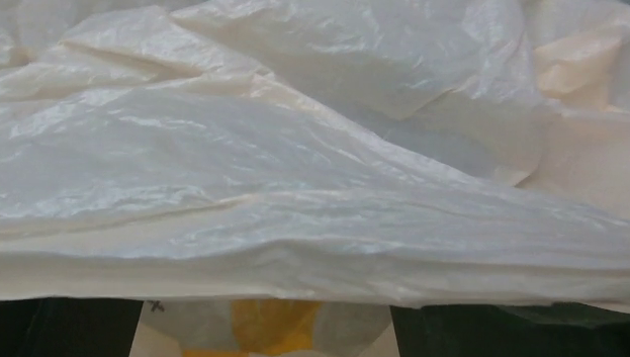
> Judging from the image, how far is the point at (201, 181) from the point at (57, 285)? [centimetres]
about 2.9 centimetres
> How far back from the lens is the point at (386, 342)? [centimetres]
about 20.3 centimetres
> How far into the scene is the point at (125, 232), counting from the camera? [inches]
about 2.8 inches
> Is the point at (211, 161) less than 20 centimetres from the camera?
yes
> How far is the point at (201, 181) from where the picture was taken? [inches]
about 3.2 inches
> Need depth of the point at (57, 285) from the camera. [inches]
about 2.7 inches
